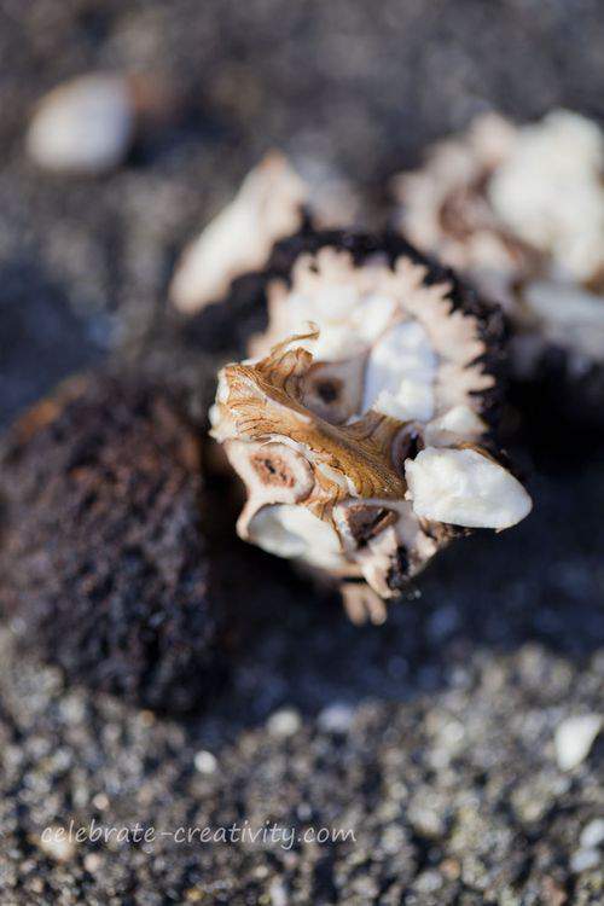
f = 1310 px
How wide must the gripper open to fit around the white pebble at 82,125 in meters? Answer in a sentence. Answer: Side to side, the width of the white pebble at 82,125 is about 0.012 metres.
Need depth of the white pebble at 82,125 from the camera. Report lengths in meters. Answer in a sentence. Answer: The range from the camera to the white pebble at 82,125 is 0.133 metres.
